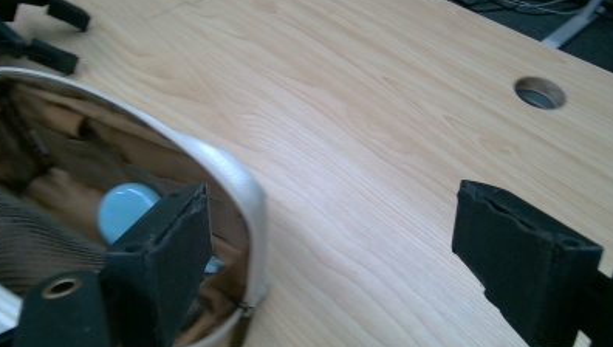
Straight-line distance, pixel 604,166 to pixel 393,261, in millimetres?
Around 212 mm.
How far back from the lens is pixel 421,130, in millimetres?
311 mm.
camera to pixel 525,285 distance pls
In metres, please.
Its depth is about 0.069 m.
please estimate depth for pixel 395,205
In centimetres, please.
Estimated at 26.7 cm.
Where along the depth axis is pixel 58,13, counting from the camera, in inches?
14.9 in.
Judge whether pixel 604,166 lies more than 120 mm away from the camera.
Yes
